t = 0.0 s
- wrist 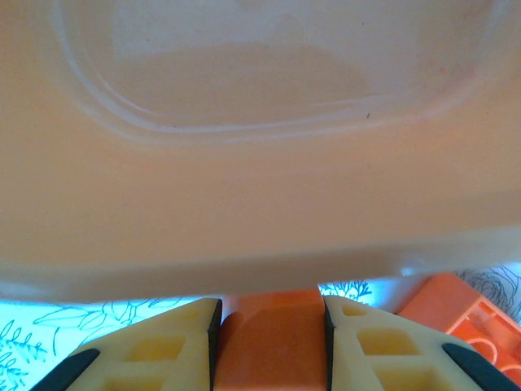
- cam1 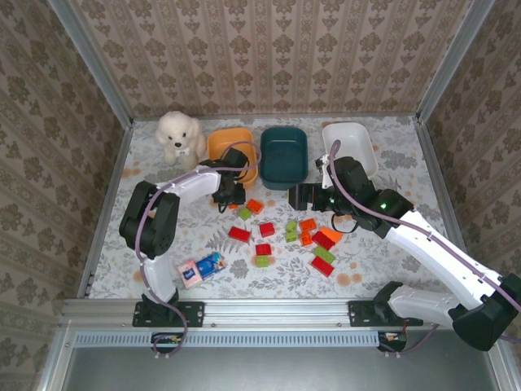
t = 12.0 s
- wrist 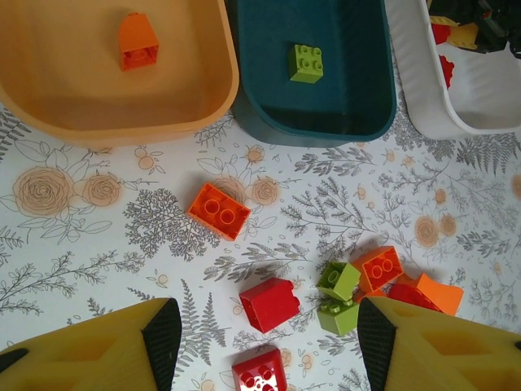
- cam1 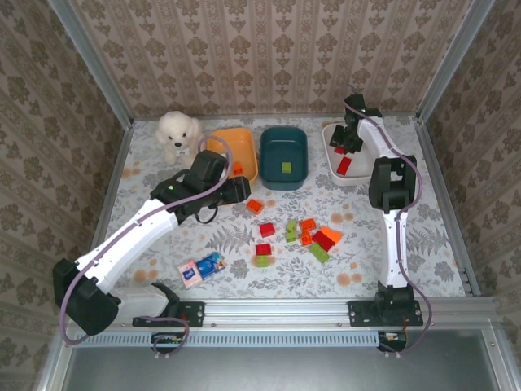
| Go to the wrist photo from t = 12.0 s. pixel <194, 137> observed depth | 12 inches. |
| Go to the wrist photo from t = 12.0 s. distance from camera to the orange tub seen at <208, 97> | 12 inches. |
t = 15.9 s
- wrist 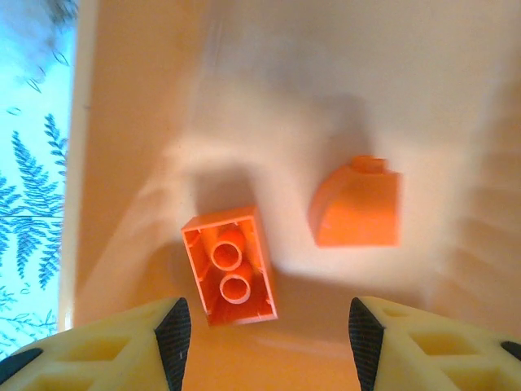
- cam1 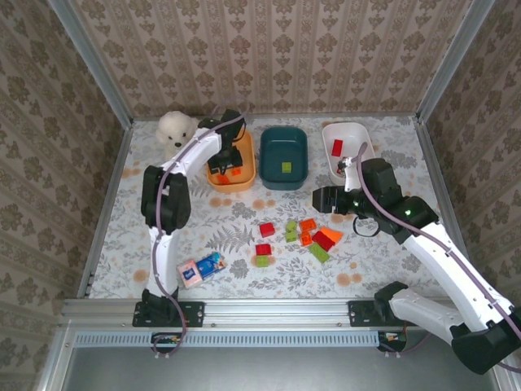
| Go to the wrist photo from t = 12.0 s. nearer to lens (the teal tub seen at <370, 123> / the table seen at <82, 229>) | The table. |
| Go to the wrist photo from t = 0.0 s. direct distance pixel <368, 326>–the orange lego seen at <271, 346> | 1 inch. |
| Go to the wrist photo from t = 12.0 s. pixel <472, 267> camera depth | 16 inches. |
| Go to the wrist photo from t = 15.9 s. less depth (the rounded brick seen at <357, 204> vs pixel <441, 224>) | The rounded brick seen at <357, 204>. |
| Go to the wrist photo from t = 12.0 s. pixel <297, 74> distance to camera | 13 inches. |
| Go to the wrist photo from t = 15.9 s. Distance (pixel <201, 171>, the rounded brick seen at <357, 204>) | 3 inches. |
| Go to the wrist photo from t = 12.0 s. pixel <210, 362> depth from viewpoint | 11 inches. |
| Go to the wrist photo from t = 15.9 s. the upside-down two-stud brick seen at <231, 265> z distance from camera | 5 inches. |
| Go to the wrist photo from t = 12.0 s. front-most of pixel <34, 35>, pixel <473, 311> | Pixel <34, 35>. |
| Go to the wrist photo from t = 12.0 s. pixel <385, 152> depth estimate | 15 inches. |
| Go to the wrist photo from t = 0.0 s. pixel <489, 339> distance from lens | 4 inches. |
